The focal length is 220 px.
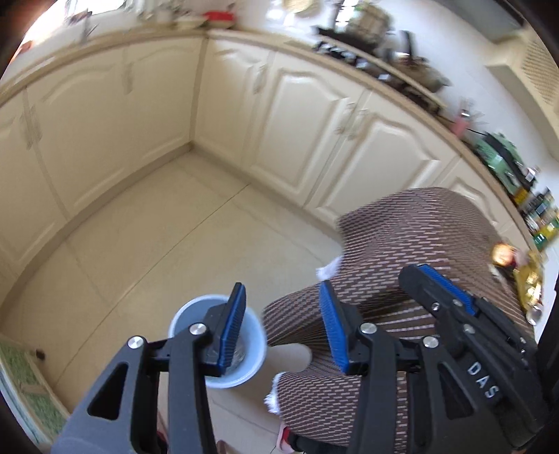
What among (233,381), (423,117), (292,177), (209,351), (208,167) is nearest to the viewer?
(209,351)

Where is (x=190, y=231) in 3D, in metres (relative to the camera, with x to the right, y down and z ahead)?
(-0.413, -0.009, 0.911)

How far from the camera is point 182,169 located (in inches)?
43.91

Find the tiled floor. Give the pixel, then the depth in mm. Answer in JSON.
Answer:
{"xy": [168, 224], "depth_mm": 891}

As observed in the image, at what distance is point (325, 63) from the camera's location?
0.581m

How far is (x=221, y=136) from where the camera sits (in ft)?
3.435

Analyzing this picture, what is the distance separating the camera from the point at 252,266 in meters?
0.910

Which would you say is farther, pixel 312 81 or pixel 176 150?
pixel 176 150

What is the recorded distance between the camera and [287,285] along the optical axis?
0.904m

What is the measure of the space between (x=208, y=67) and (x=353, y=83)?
70.7 cm

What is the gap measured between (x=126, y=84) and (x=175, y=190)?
61.5 cm

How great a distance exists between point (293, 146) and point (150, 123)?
27.65 inches

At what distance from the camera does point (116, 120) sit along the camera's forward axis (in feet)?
1.982

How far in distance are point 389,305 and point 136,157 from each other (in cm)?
115.5

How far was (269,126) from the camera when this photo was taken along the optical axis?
34.68 inches

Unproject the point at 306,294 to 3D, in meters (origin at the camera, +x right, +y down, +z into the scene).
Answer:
(0.045, 0.113, 0.383)

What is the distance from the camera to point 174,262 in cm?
80.3

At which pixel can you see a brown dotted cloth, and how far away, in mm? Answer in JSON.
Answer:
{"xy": [402, 244], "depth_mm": 255}

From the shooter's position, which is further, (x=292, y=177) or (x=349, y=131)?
(x=292, y=177)
